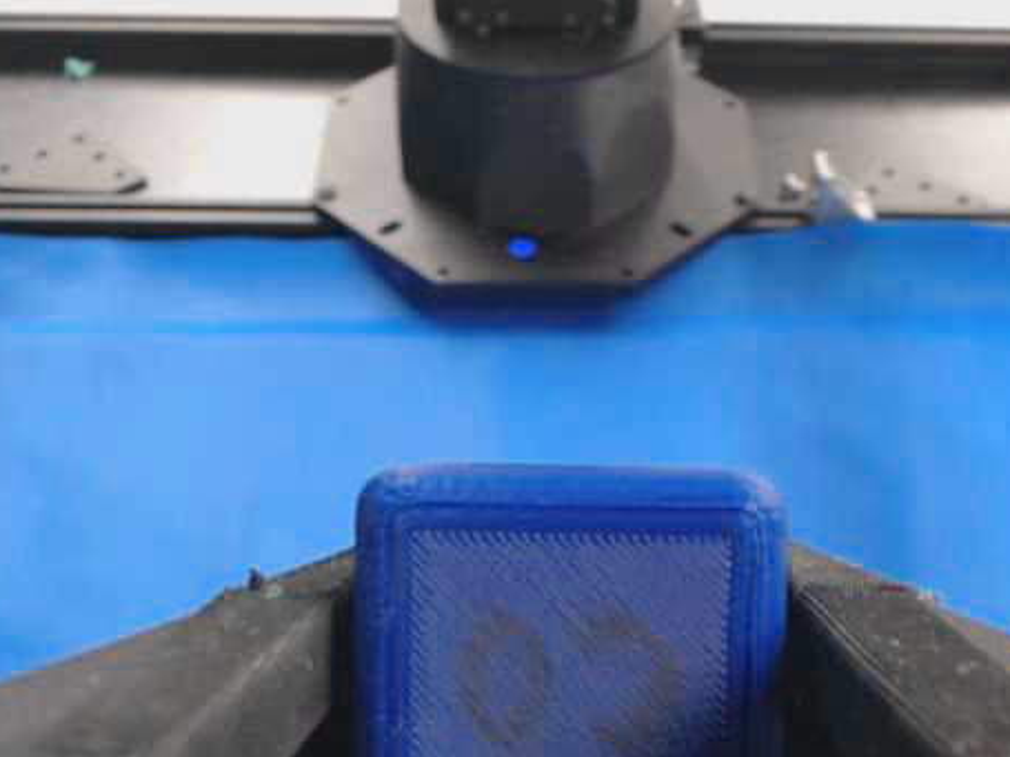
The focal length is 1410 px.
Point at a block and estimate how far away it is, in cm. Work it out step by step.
Location: (569, 673)
Endpoints: (354, 669), (778, 676)
Apparent size = sqrt((778 - 354)**2 + (676 - 669)**2) = 424 px
True size ~ 4.1 cm
Depth = focal length * true size / apparent size = 1410 * 4.1 / 424 = 13.6 cm
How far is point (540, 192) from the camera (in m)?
0.598
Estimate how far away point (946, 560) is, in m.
0.528
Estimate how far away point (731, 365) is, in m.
0.595
